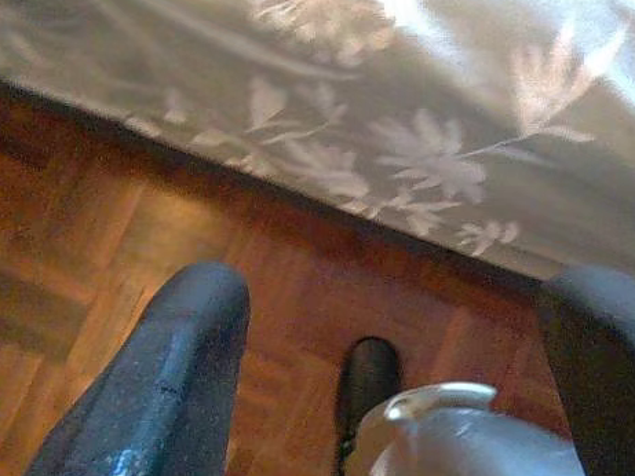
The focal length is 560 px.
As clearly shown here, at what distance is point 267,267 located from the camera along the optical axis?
672 millimetres

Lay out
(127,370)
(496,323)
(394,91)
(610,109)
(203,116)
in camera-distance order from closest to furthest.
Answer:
(127,370) < (610,109) < (394,91) < (203,116) < (496,323)

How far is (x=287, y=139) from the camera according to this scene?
398 mm

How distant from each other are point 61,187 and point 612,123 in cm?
64.3

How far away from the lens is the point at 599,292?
8.4 cm

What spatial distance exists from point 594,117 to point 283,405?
1.639ft

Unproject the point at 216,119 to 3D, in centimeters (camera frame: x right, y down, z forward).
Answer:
(-7.3, -8.6, 41.0)

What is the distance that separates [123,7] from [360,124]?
0.146m

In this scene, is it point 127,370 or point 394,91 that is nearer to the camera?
point 127,370

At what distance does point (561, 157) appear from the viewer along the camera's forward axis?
0.281 metres

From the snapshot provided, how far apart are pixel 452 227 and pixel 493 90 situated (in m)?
0.168

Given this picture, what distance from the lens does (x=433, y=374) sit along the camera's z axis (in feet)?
2.109

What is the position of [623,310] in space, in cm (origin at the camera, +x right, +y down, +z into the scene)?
(4.4, 1.0, 7.7)

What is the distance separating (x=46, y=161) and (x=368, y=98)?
1.795 ft

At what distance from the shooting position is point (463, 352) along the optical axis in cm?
64.2

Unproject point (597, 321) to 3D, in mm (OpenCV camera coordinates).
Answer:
(42, 12, 79)

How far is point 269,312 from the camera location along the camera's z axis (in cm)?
66.5

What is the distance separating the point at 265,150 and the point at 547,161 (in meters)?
0.215

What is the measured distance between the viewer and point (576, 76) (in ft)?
0.831

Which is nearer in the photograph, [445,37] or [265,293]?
[445,37]

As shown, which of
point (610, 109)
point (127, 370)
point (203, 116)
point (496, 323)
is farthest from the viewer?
point (496, 323)

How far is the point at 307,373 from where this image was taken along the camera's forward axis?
653mm

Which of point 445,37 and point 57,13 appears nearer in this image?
point 445,37
